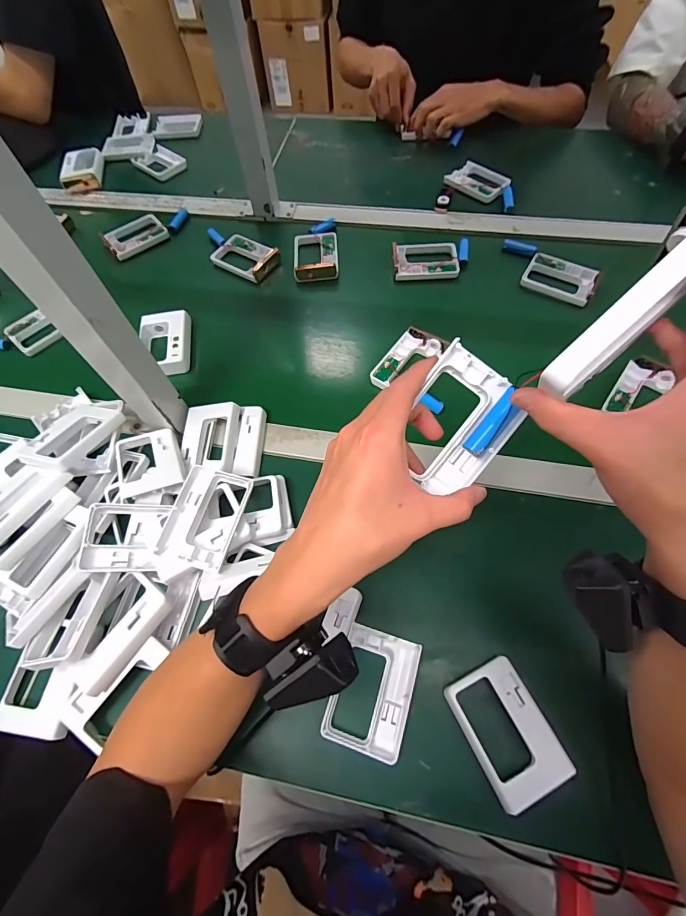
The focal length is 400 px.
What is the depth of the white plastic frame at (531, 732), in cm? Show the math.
Edge pixels: (470, 672), (546, 796)
Physical size ≈ 12.2 cm
Apparent size = √((546 − 470)² + (796 − 672)²) = 145 px
Depth = focal length × physical size / apparent size = 400 × 12.2 / 145 = 33.7 cm
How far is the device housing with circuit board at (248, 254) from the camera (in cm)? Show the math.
Edge pixels: (217, 247), (274, 269)
Physical size ≈ 9.7 cm
Apparent size = √((274 − 217)² + (269 − 247)²) = 61 px
Depth = focal length × physical size / apparent size = 400 × 9.7 / 61 = 63.6 cm
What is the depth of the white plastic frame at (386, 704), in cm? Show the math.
Edge pixels: (395, 636), (357, 752)
Physical size ≈ 10.8 cm
Apparent size = √((395 − 357)² + (752 − 636)²) = 122 px
Depth = focal length × physical size / apparent size = 400 × 10.8 / 122 = 35.4 cm
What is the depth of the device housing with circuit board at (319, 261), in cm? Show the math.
Edge pixels: (316, 233), (316, 282)
Physical size ≈ 7.7 cm
Apparent size = 282 − 233 = 49 px
Depth = focal length × physical size / apparent size = 400 × 7.7 / 49 = 62.9 cm
